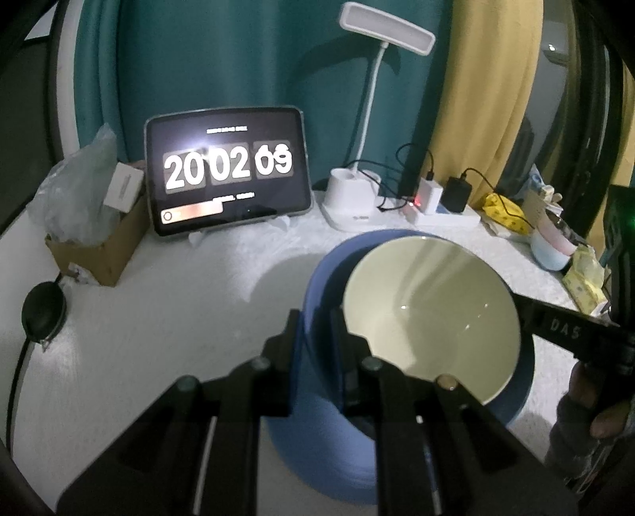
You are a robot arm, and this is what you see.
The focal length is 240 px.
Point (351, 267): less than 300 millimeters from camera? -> yes
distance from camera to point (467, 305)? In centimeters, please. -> That's 15.4 centimeters.
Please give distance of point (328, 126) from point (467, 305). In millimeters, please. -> Roughly 343 millimeters in a straight line.
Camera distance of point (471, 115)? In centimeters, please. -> I'd estimate 33.2 centimeters.
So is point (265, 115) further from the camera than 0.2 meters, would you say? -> yes
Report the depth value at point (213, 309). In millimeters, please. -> The depth is 234 millimeters.
